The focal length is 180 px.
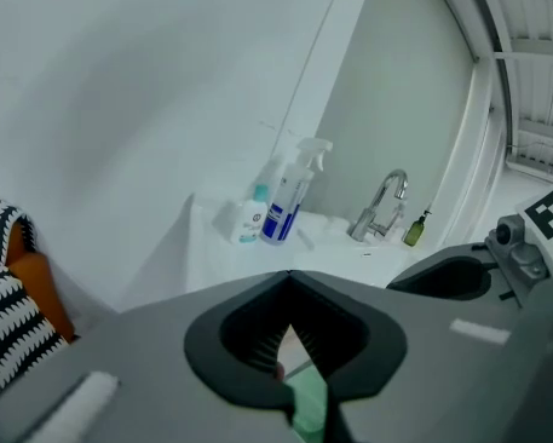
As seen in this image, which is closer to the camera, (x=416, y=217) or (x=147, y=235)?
(x=147, y=235)

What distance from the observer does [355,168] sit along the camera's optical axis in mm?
741

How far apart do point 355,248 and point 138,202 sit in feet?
1.909

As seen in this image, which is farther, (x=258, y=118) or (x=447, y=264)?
(x=258, y=118)

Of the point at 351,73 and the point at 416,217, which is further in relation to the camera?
the point at 416,217

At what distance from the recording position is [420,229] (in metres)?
0.734

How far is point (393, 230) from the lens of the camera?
0.650 meters

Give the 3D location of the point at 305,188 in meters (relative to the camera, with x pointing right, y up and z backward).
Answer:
(0.059, 0.068, -0.366)

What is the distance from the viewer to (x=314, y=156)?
33.0 cm

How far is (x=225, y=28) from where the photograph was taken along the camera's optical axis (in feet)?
0.791

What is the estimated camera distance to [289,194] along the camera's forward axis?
365 millimetres

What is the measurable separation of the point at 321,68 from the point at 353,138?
38.9cm

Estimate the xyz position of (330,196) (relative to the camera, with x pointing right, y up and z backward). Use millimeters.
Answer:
(235, 104, -760)

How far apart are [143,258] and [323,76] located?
65.5cm

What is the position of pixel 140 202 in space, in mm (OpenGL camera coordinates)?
(-305, 31, -364)

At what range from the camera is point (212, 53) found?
0.264 meters

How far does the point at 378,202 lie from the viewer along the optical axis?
0.525m

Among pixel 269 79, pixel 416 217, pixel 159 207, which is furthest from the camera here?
pixel 416 217

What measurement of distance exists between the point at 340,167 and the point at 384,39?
638 millimetres

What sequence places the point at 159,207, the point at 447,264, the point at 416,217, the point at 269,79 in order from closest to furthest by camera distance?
the point at 447,264
the point at 269,79
the point at 159,207
the point at 416,217

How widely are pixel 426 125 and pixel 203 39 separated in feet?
4.162

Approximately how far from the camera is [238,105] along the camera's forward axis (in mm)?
336

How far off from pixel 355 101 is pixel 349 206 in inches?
18.90
